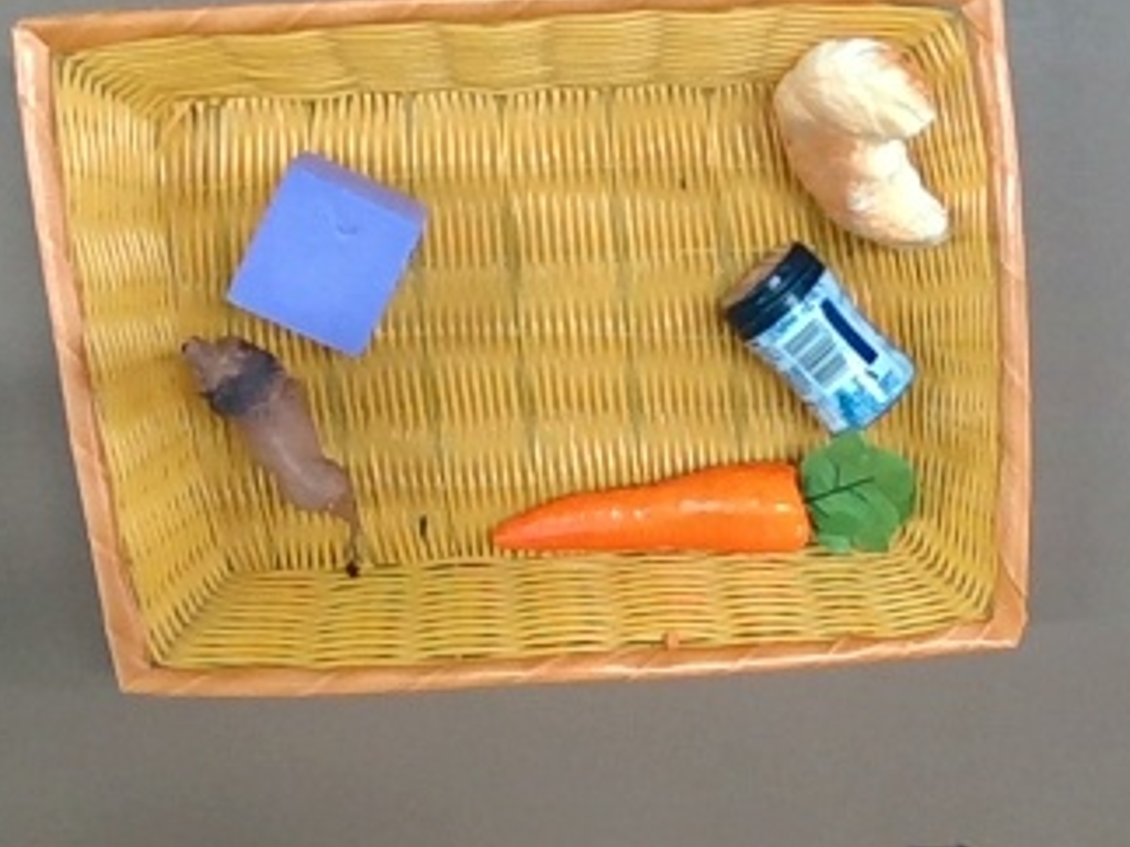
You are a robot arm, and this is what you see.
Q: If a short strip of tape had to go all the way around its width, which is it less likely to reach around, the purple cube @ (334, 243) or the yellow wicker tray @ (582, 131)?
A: the yellow wicker tray
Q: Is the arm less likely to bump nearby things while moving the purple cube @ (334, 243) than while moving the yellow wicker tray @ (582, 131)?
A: yes
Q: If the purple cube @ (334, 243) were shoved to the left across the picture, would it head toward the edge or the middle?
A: the edge
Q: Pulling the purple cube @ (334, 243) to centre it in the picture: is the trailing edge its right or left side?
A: left
